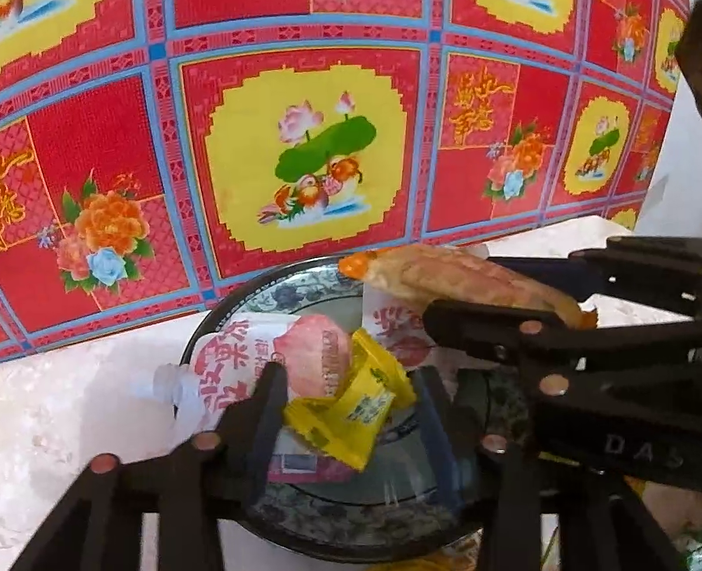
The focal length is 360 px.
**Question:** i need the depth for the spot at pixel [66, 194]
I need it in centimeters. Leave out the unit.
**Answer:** 13.5

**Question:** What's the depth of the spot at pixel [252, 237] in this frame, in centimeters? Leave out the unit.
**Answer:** 20.1

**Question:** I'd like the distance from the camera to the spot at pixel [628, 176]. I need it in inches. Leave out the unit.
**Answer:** 13.1

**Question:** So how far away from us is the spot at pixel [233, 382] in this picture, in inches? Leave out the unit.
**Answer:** 5.0

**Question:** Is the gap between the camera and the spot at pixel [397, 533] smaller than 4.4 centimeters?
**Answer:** no

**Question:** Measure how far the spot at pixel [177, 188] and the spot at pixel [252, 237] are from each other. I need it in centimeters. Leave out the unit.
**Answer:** 5.4

